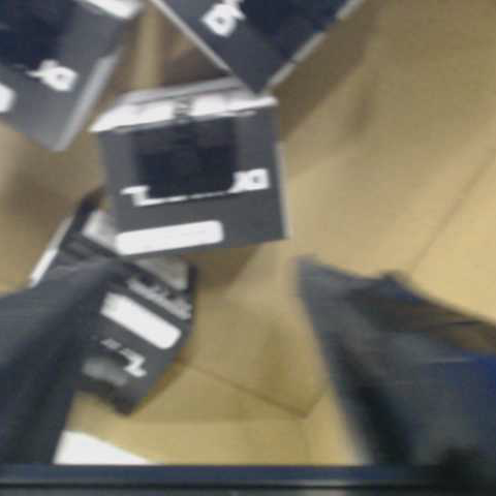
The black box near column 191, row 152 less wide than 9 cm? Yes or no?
yes

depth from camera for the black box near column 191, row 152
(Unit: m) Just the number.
0.217

